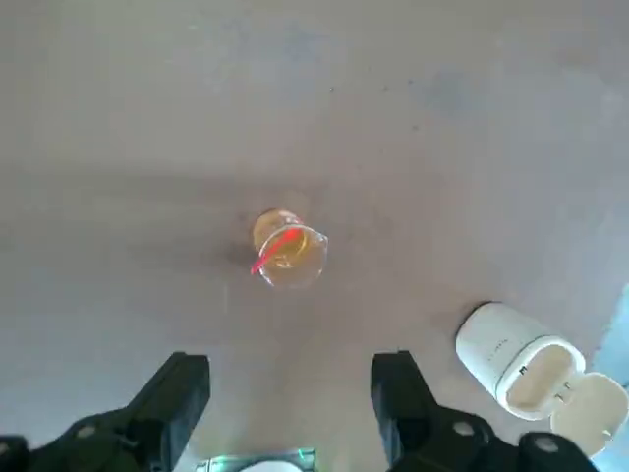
- the spot at pixel [391, 19] z-depth: 46.0 centimeters
- the spot at pixel [133, 360] distance from lens: 51.8 centimeters
- farther from camera (the spot at pixel [171, 75] vs the spot at pixel [378, 108]): the spot at pixel [378, 108]
